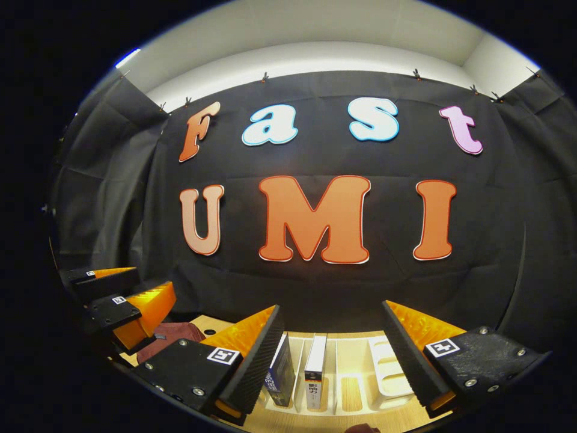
**How far does the camera sit from the point at (343, 92)?**
The depth is 630mm.

**How far does the camera sit from the point at (466, 278)?**
The depth is 476mm.

**How far does the camera sit from the point at (350, 239)?**
The depth is 584mm.

**How far does the camera sit from the point at (172, 168)?**
The depth is 775mm.

**How far does the camera sit from the point at (300, 211)?**
The depth is 627mm.

**How far does the camera sit from the point at (301, 131)?**
The depth is 653mm.

**Kindly provide the distance between the point at (350, 239) and the point at (300, 211).**
They're about 188mm apart.

